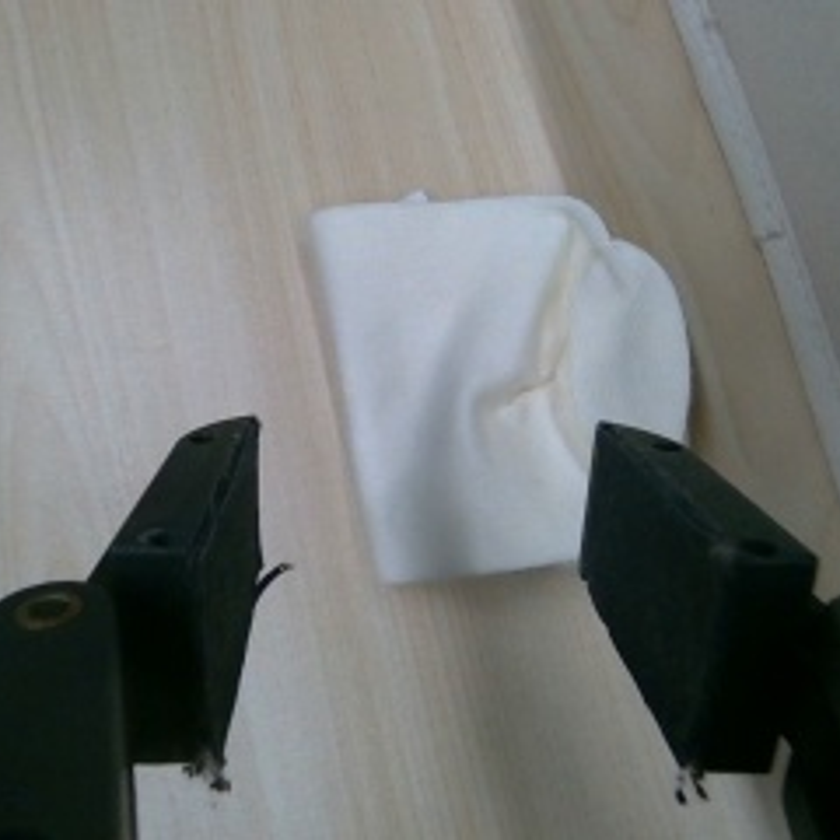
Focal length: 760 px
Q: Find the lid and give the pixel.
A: not in view
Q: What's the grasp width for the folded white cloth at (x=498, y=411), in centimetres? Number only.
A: 7.9
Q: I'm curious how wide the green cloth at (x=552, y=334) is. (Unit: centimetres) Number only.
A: not in frame
